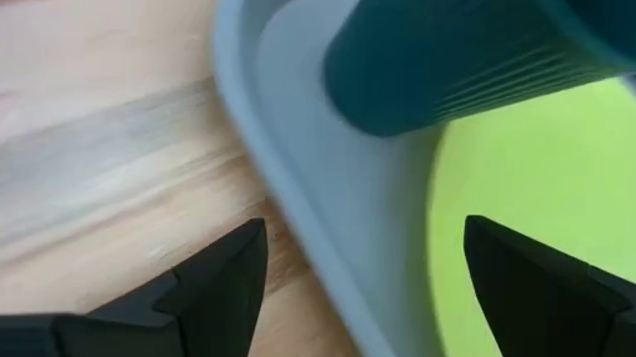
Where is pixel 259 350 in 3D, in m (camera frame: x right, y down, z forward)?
(-0.023, 0.067, 0.160)

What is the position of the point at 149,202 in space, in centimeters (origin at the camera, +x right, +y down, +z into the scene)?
(-6.2, 0.9, 15.1)

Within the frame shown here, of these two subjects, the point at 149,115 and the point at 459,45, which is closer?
the point at 459,45

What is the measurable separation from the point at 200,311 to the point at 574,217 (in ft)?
0.762

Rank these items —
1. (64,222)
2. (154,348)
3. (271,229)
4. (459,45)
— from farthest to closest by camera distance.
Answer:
(271,229) > (64,222) > (459,45) > (154,348)

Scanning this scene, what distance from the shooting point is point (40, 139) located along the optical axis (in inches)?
5.47

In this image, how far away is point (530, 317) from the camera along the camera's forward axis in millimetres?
77

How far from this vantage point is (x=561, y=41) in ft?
0.316

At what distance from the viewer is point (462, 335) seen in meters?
0.181

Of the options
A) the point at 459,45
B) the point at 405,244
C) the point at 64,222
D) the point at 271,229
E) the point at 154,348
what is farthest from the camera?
the point at 405,244

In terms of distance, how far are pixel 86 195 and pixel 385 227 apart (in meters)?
0.123

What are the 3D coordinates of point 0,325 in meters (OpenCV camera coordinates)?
(-0.028, 0.013, 0.037)

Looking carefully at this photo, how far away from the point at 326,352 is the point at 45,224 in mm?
116

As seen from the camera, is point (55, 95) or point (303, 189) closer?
point (55, 95)

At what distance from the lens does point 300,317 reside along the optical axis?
6.66 inches

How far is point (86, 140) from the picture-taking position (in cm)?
14.5

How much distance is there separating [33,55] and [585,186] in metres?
0.281

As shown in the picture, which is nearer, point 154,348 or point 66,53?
point 154,348

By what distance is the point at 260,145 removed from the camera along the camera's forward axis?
145 mm

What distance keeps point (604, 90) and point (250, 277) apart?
277 millimetres

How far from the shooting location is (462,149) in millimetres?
199

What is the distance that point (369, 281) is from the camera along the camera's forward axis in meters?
0.180

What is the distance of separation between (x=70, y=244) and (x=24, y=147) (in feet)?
0.118
